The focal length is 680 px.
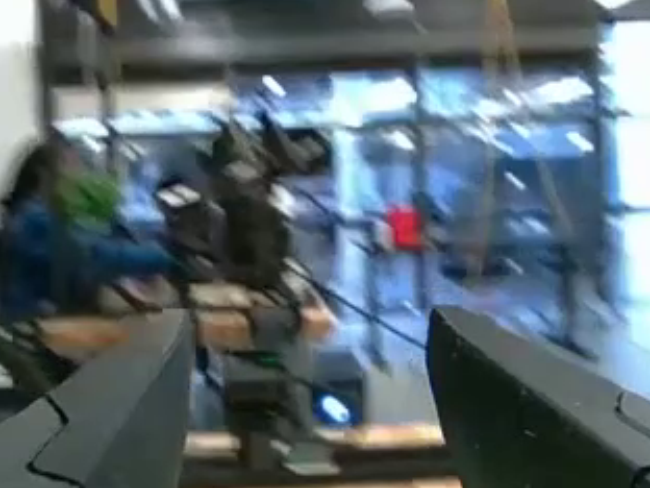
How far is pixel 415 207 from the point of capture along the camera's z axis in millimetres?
4246

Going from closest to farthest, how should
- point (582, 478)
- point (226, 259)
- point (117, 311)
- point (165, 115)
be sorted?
point (582, 478), point (226, 259), point (117, 311), point (165, 115)

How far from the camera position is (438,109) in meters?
4.27

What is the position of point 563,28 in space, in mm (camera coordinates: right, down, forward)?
(1467, -1340, 4349)

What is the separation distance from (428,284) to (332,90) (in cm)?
132.5

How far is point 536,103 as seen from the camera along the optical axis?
435.6 cm

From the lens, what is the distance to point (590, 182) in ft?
14.56

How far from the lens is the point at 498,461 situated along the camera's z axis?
0.09 m

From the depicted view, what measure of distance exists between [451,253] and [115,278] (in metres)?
2.76

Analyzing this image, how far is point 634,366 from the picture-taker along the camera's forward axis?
13.066 feet

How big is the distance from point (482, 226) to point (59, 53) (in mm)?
2666

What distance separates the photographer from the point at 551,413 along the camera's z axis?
8.0cm

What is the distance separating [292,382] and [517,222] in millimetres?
3816

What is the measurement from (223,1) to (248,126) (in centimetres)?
367.6

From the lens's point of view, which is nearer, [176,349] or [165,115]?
[176,349]

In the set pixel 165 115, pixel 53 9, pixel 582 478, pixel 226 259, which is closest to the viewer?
pixel 582 478

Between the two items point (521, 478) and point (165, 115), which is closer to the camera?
point (521, 478)

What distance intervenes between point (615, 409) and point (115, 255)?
6.377ft

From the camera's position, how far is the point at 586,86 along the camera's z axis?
4.39 metres

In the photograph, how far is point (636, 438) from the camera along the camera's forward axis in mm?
71

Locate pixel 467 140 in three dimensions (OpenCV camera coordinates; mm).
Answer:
(866, -638, 4297)

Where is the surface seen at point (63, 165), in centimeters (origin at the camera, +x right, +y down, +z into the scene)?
(-73.0, -21.8, 184.3)

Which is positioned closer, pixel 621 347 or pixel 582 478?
pixel 582 478
